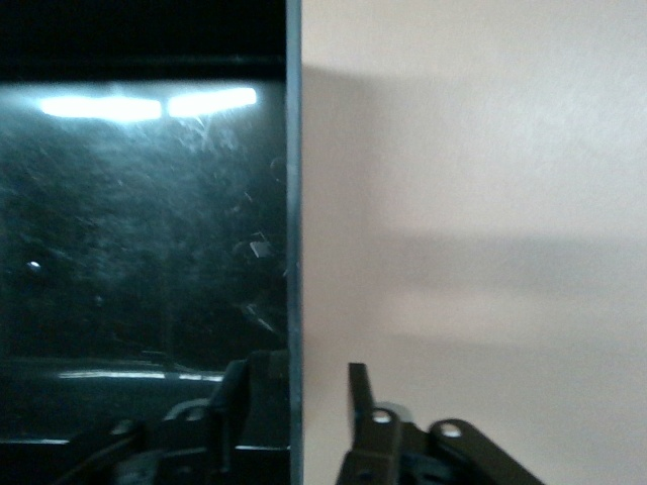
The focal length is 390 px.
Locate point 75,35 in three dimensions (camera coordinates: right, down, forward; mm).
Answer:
(-105, -88, 163)

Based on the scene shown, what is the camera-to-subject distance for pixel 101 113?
7.40 inches

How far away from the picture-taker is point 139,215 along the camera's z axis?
0.196m

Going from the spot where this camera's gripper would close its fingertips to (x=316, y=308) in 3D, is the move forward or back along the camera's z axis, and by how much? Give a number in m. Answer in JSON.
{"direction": "forward", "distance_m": 0.054}

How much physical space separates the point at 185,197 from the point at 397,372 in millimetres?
149

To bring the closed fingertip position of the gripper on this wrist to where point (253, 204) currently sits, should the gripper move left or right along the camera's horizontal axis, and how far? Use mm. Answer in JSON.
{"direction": "left", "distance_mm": 25}

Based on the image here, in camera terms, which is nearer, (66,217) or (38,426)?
(66,217)

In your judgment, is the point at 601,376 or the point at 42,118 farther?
the point at 601,376

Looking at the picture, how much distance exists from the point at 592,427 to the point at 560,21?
222mm

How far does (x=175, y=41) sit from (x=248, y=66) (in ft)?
0.106

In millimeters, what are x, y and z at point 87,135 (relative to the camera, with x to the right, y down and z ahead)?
(-117, -53, 190)

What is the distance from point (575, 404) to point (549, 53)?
0.193 metres

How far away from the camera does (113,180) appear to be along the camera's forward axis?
19.3cm

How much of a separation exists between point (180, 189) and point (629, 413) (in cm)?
27.8

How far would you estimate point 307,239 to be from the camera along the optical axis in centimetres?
21.1

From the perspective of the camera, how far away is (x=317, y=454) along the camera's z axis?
23.2 centimetres

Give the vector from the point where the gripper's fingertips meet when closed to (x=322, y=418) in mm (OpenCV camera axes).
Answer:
(9, 43, 65)

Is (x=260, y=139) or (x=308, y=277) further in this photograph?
(x=308, y=277)

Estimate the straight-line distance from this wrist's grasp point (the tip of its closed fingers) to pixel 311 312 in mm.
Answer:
58

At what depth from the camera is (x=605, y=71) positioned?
0.193 metres

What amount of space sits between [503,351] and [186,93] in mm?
215

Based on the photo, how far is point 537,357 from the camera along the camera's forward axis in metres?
0.219

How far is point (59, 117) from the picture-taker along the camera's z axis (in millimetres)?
189

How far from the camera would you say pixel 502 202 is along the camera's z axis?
205 mm

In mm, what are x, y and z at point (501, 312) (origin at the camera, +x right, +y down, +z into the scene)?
(97, 38, 215)
